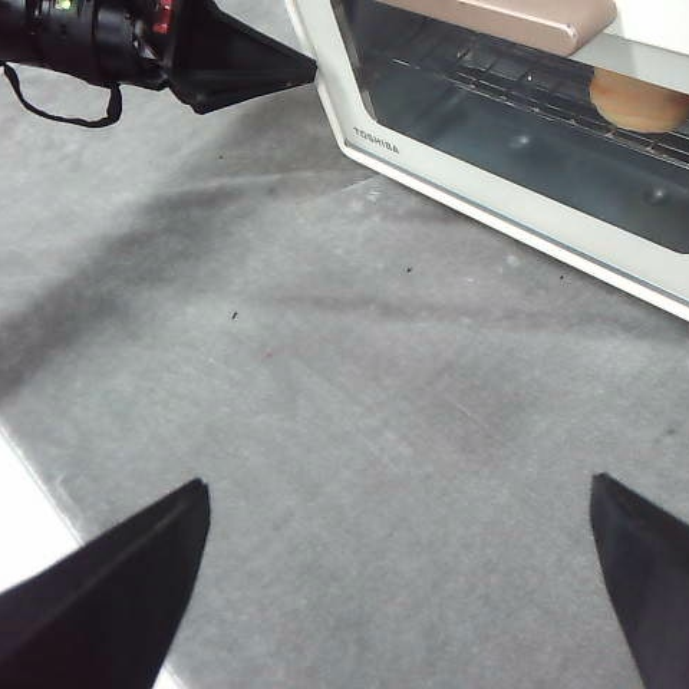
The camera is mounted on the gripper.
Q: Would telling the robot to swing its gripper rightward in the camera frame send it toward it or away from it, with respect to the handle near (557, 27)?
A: toward it
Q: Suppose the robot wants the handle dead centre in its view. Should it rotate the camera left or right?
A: right
